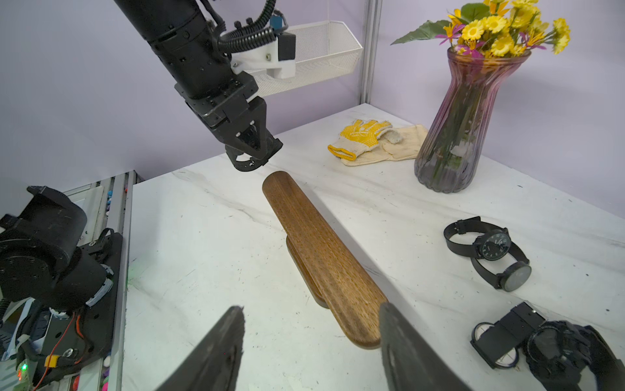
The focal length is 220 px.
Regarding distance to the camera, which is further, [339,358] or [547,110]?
[547,110]

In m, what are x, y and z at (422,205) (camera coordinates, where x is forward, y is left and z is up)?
(0.398, -0.207, -0.025)

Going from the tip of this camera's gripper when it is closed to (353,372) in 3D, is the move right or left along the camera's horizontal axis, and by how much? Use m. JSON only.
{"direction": "right", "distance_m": 0.047}

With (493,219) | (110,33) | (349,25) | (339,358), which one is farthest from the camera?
(349,25)

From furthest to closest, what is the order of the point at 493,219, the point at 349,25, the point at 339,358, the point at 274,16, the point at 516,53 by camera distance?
the point at 349,25 > the point at 493,219 > the point at 516,53 > the point at 339,358 > the point at 274,16

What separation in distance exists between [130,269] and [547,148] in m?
0.751

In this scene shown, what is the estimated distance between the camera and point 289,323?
10.74 inches

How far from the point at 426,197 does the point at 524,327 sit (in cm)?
22.1

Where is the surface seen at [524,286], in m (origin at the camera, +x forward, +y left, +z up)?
(0.285, -0.281, -0.117)

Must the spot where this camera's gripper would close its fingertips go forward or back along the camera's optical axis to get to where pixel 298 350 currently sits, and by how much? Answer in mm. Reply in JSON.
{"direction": "forward", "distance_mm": 156}

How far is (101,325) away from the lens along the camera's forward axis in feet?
0.907

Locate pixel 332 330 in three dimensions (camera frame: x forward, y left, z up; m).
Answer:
(0.263, -0.029, -0.156)

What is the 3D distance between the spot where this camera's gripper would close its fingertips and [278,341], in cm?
20.3

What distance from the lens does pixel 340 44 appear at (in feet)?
1.819

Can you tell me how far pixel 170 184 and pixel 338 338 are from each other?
0.455 metres

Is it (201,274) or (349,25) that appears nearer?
(201,274)

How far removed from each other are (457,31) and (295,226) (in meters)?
0.328

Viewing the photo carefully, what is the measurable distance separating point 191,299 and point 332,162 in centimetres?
36.3

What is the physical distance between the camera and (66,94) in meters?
0.431

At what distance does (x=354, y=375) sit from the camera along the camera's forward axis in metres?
0.232

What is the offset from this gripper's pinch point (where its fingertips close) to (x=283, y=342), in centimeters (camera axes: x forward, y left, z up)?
(16.3, 3.0, -11.5)

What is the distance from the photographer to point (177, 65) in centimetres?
19.7

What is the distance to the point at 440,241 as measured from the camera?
1.124ft

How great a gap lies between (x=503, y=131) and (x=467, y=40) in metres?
0.270

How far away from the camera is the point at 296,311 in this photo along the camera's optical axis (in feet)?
0.923

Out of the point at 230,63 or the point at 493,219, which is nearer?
the point at 230,63

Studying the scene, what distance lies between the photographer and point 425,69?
56.0 cm
